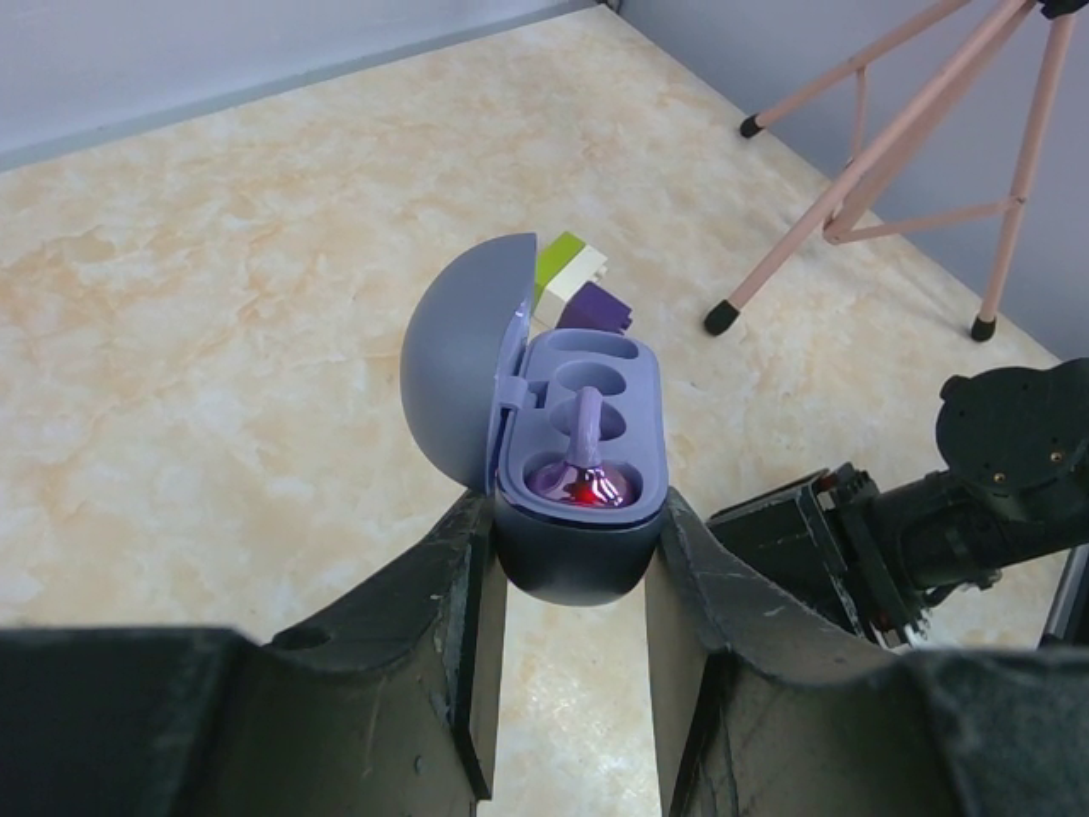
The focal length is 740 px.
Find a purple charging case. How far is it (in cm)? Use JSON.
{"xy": [489, 383], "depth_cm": 10.6}
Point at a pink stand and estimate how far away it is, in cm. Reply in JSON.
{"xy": [965, 72], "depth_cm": 52.4}
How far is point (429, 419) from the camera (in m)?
0.106
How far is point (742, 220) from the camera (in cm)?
69.6
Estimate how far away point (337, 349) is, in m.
0.468
